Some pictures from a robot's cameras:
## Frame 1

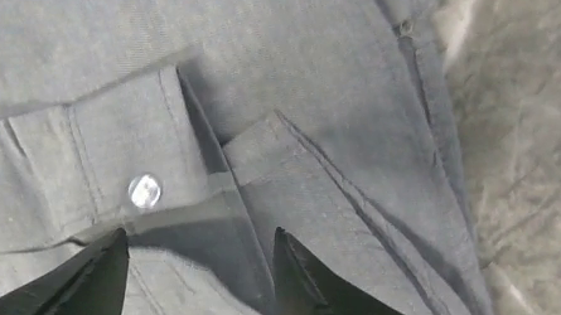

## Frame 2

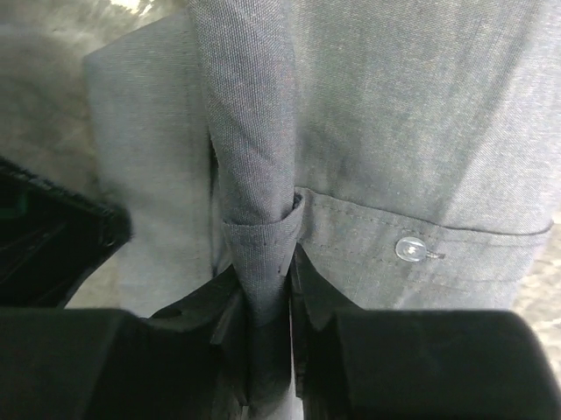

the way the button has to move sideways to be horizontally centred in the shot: left.
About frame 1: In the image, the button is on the left.
